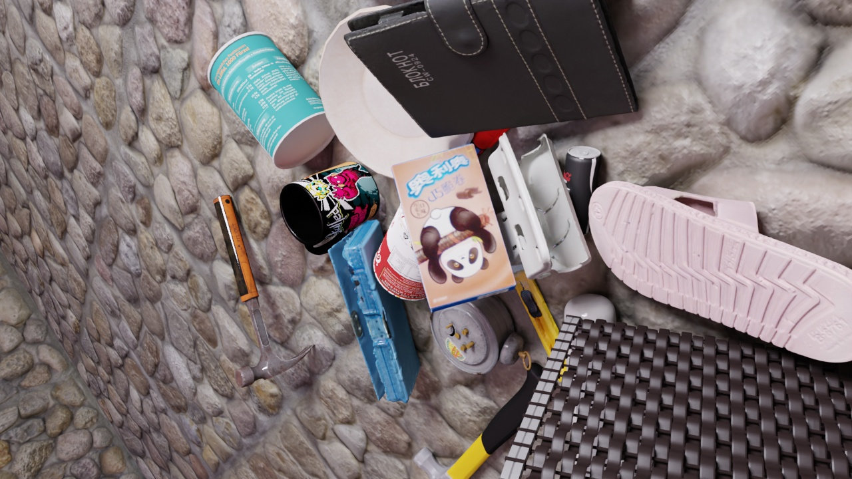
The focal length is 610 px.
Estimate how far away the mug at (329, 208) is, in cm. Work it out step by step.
Edge pixels: (290, 232), (369, 171)
Real size: about 12.9 cm
Size in the image = sqrt((369 - 290)^2 + (232 - 171)^2) = 100 px
Distance from the camera = focal length * real size / size in the image = 610 * 12.9 / 100 = 78.7 cm
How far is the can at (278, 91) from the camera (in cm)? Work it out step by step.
Edge pixels: (226, 42), (317, 154)
Real size: about 18.5 cm
Size in the image = sqrt((317 - 226)^2 + (154 - 42)^2) = 144 px
Distance from the camera = focal length * real size / size in the image = 610 * 18.5 / 144 = 78.4 cm
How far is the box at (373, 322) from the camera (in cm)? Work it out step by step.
Edge pixels: (354, 230), (406, 402)
Real size: about 23.5 cm
Size in the image = sqrt((406 - 354)^2 + (402 - 230)^2) = 180 px
Distance from the camera = focal length * real size / size in the image = 610 * 23.5 / 180 = 79.6 cm
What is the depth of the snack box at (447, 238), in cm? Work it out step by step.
Edge pixels: (429, 155), (471, 301)
Real size: about 15.1 cm
Size in the image = sqrt((471 - 429)^2 + (301 - 155)^2) = 152 px
Distance from the camera = focal length * real size / size in the image = 610 * 15.1 / 152 = 60.6 cm
